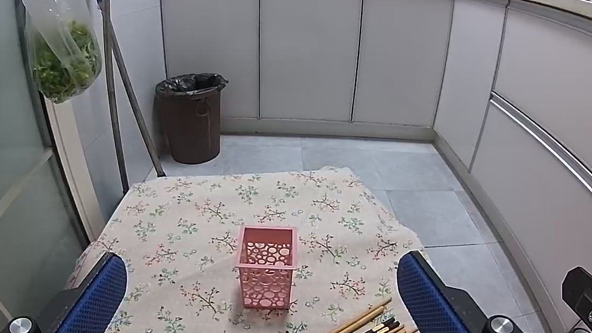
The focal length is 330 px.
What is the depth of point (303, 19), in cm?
122.8
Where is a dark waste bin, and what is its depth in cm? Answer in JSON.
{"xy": [189, 101], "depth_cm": 116.1}
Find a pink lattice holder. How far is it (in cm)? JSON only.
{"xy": [268, 250], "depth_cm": 46.8}
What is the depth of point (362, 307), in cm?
44.8
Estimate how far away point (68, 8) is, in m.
0.332
